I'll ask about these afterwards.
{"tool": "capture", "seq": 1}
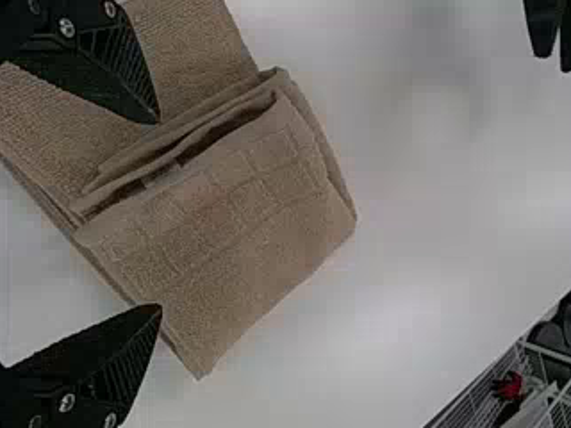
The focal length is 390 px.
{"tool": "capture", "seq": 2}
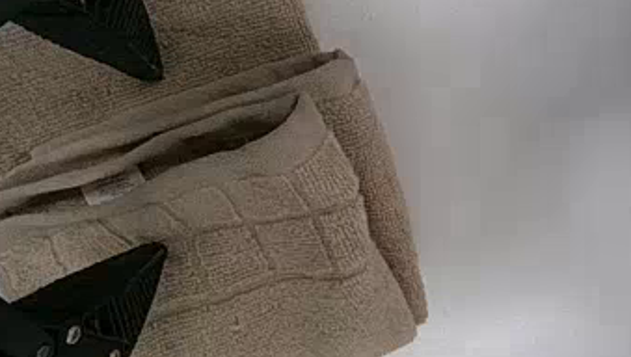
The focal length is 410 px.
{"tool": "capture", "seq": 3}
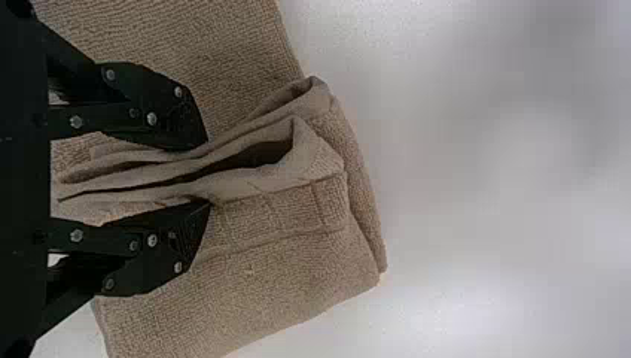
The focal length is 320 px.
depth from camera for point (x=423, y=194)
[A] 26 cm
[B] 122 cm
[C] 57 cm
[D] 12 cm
[A] 26 cm
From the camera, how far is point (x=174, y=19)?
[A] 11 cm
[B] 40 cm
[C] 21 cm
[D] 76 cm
[C] 21 cm
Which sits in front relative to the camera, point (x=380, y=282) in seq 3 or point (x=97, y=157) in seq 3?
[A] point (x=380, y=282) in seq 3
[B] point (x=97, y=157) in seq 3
[B] point (x=97, y=157) in seq 3
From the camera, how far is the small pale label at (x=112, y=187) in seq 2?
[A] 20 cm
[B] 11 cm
[A] 20 cm
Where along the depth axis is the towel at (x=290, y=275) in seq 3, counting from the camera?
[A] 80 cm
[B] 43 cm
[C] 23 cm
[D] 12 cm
[C] 23 cm
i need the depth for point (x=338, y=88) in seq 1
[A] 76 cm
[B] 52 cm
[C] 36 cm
[C] 36 cm
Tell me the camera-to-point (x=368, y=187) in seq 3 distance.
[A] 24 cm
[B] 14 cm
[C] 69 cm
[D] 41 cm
[A] 24 cm
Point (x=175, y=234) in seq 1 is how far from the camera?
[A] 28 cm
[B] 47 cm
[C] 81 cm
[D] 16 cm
[A] 28 cm
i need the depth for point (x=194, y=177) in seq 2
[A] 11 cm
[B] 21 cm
[B] 21 cm
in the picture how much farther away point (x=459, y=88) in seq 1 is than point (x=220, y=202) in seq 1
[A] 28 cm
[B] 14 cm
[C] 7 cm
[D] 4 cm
[B] 14 cm
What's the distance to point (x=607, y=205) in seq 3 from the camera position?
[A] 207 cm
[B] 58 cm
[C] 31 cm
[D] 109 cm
[C] 31 cm
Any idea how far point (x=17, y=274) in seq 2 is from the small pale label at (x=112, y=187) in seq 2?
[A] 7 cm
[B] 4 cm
[A] 7 cm
